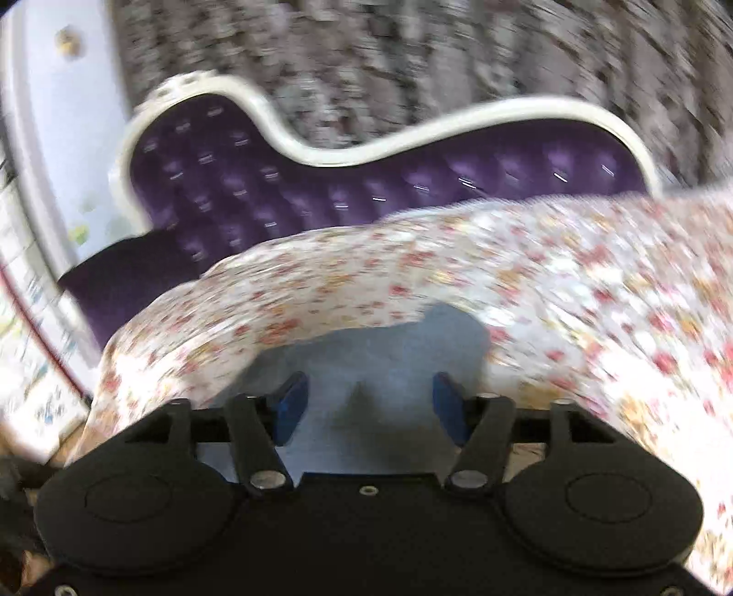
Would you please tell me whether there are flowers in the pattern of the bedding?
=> Yes, the bedding has a floral pattern.
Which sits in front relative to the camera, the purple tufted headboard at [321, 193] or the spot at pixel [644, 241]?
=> the spot at pixel [644, 241]
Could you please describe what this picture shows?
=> A black gripper with two blue-tipped fingers is in front of a grey cloth on a bed with a floral cover, with a curved, purple tufted headboard and a patterned curtain behind it.
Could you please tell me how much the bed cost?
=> I'm sorry, but I can't tell the bed's price from the photo.
